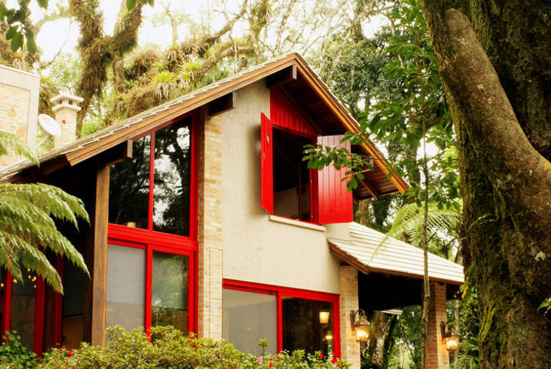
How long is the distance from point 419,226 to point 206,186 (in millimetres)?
3666

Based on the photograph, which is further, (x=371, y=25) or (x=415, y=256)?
(x=371, y=25)

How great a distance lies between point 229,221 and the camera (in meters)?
12.4

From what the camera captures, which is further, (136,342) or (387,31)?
(387,31)

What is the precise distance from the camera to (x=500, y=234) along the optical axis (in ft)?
15.0

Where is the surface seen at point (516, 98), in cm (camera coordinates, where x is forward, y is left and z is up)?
(453, -154, 55)

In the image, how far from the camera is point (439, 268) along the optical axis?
15010mm

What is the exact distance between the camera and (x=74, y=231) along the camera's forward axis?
10.9m

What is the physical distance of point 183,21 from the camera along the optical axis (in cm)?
2697

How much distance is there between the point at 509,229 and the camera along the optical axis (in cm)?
435

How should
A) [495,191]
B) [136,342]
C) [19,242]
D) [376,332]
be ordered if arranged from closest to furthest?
[495,191], [136,342], [19,242], [376,332]

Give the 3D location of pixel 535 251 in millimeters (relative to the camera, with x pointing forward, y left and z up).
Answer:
(3991, -1480, -380)

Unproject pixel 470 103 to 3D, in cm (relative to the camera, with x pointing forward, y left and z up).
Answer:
(414, -114, 48)

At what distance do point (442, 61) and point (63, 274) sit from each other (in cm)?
810

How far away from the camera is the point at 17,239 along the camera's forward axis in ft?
28.6

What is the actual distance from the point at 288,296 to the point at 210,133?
3366mm

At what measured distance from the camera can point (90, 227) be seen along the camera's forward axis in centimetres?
1009

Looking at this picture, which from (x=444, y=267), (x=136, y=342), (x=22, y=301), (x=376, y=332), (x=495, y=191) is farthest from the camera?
(x=376, y=332)

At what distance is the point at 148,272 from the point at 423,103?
18.6ft

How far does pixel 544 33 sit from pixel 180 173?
8.43m

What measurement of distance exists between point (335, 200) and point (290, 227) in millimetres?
1304

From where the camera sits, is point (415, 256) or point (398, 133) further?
point (415, 256)

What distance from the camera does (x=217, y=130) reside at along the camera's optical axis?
12.6 m
